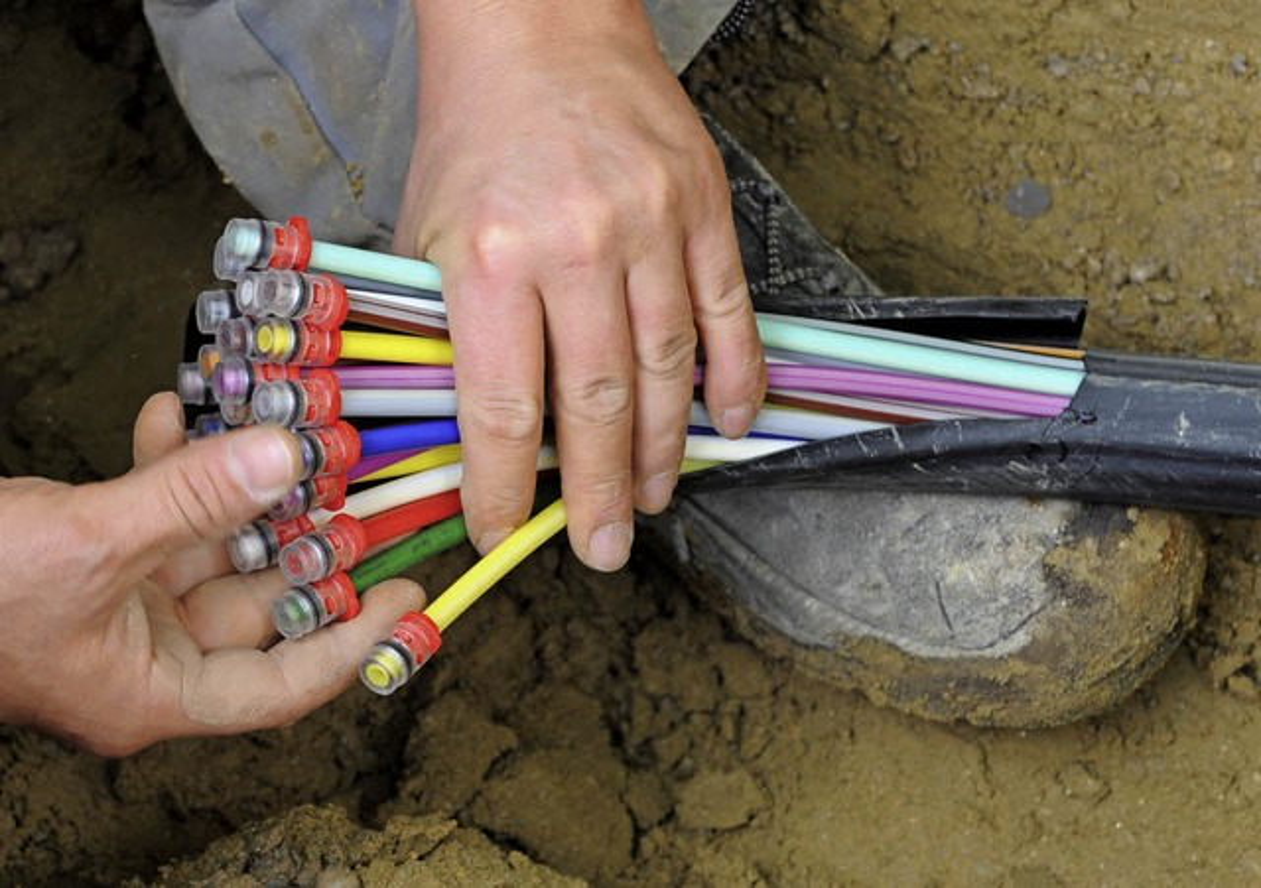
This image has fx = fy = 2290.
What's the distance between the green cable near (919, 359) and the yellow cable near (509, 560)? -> Best guess: 11.6 cm.
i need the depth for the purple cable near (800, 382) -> The camera is 58.6 cm from the purple cable near (800, 382).
